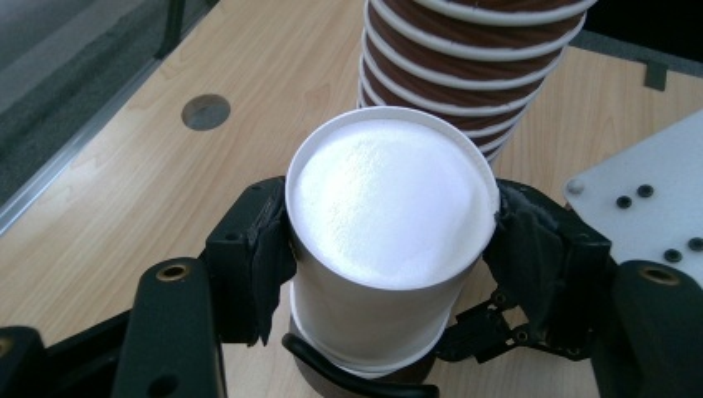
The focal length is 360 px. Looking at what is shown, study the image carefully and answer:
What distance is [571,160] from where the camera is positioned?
0.347 metres

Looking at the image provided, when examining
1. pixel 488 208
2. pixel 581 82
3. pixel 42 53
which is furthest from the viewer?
pixel 42 53

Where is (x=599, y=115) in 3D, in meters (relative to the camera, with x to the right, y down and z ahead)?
(0.260, -0.088, 0.375)

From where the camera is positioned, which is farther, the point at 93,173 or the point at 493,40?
the point at 93,173

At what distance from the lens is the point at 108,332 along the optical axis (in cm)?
6.6

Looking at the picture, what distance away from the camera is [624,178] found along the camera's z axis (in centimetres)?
12.6

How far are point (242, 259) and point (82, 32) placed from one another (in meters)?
1.781

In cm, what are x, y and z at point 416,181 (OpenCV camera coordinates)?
(1.8, -0.5, 9.9)

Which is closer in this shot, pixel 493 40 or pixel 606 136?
pixel 493 40

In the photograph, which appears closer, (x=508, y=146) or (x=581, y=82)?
(x=508, y=146)

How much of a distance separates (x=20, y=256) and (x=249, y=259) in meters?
0.334

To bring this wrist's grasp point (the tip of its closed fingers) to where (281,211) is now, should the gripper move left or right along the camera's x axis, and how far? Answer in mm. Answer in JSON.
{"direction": "left", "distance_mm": 28}

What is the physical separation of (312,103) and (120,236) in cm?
21.6

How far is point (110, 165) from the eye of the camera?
337 mm

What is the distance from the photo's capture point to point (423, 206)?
96mm

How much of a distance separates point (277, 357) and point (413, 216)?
20.9 cm

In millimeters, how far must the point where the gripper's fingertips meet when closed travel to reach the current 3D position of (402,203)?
19

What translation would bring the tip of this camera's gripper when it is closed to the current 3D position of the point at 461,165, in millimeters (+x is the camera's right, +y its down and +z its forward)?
(22, -17, -11)

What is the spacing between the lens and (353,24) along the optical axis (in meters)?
0.441

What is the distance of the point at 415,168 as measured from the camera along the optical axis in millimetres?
101

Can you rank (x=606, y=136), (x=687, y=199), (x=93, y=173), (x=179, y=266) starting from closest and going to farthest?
(x=179, y=266) → (x=687, y=199) → (x=93, y=173) → (x=606, y=136)

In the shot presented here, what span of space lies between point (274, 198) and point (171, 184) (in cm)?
27.5

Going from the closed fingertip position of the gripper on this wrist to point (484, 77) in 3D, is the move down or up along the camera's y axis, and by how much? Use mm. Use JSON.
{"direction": "up", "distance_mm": 55}

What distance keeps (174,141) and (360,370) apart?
0.293 meters

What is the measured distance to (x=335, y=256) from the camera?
3.45 inches

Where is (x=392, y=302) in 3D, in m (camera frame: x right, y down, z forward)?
(0.010, 0.025, 0.088)

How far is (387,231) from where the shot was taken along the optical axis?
92mm
